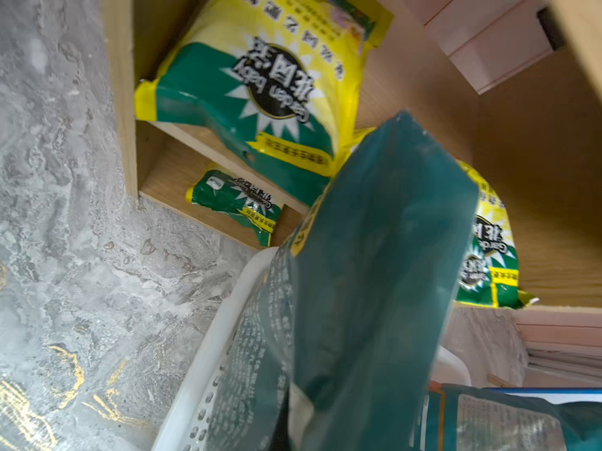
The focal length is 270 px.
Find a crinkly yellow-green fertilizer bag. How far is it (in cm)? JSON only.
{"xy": [260, 75], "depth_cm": 15.3}
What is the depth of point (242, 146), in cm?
15.3
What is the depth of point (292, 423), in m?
0.067
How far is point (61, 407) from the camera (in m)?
0.238
